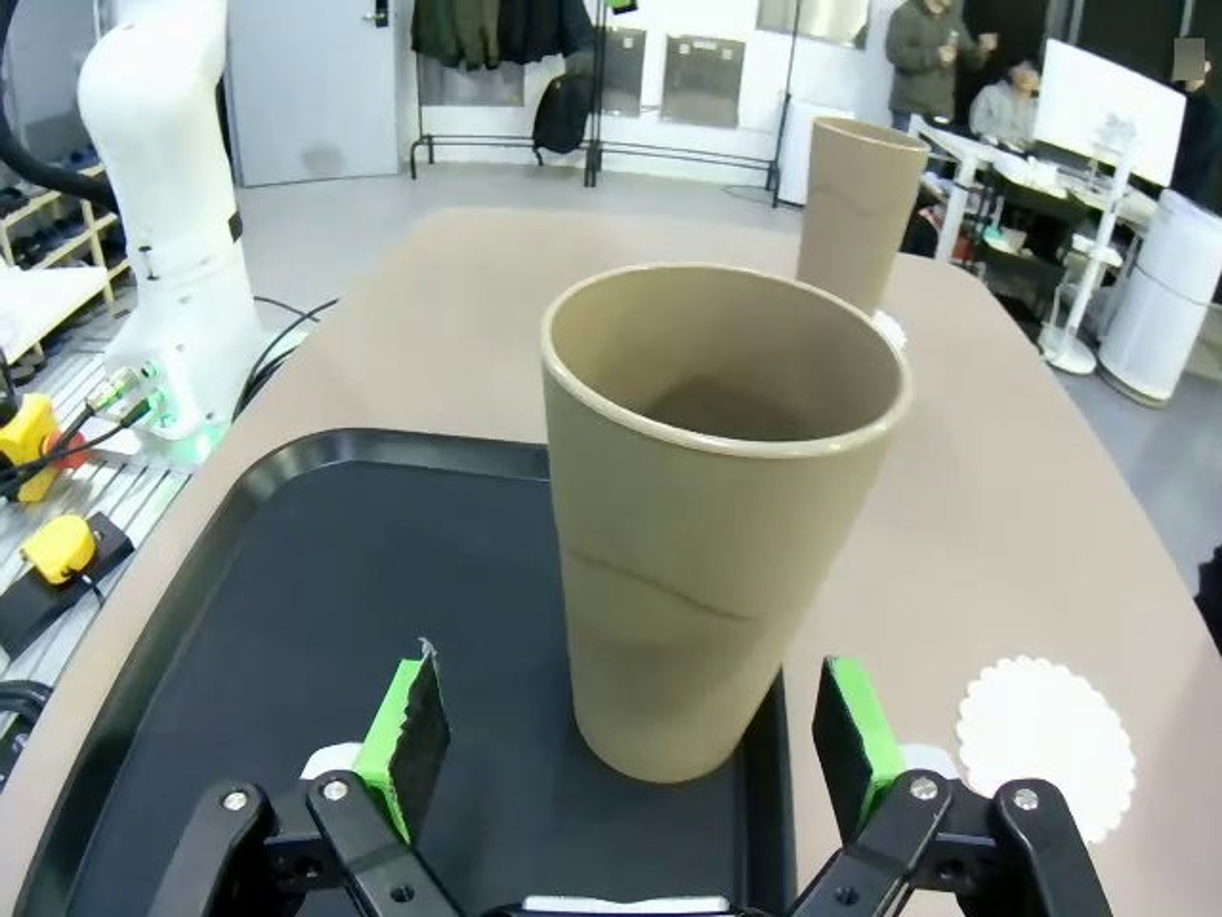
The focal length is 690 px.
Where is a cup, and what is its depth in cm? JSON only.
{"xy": [728, 402], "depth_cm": 20.5}
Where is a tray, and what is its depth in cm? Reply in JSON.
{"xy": [363, 543], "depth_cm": 30.9}
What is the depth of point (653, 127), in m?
3.548
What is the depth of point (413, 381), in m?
0.422
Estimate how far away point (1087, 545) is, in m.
0.342
